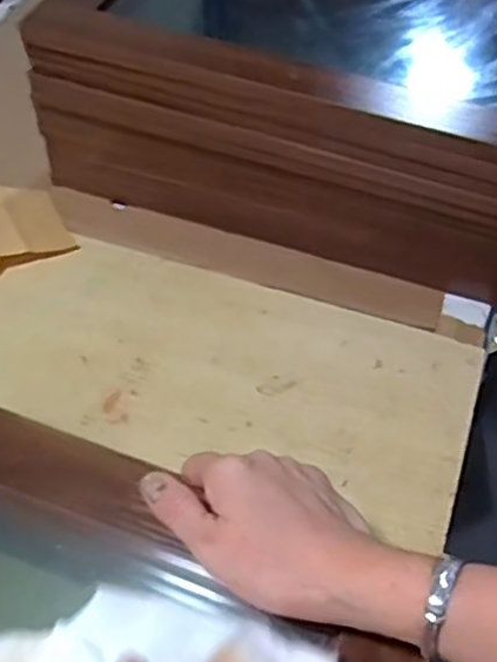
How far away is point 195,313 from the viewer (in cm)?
63.5

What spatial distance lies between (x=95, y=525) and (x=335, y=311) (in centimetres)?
32.0

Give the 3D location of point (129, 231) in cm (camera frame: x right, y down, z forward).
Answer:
(-11.5, -9.7, 71.2)

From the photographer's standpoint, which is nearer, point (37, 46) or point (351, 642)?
point (351, 642)

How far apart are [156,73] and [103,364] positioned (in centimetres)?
24.7

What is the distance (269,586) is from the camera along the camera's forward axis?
330 mm

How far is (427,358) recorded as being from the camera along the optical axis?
0.61 meters

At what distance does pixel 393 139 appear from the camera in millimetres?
560

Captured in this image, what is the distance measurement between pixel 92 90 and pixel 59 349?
0.23 metres

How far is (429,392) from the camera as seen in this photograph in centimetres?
58.4

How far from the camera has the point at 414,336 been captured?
623mm

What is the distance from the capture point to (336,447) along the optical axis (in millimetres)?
560

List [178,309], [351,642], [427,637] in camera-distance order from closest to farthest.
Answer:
[427,637]
[351,642]
[178,309]

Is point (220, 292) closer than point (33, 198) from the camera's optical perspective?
Yes

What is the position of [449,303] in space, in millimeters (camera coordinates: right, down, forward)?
(190, -26, 670)

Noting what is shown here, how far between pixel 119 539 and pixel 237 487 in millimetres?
83

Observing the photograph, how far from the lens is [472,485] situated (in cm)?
158.3

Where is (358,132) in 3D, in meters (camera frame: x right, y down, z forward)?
(0.088, -0.157, 0.569)

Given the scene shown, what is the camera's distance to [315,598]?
1.064 feet

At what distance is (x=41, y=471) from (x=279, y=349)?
0.828 feet

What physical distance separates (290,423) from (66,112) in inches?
13.99

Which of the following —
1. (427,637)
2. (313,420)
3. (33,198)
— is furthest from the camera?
(33,198)

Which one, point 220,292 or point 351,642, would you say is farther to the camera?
point 220,292
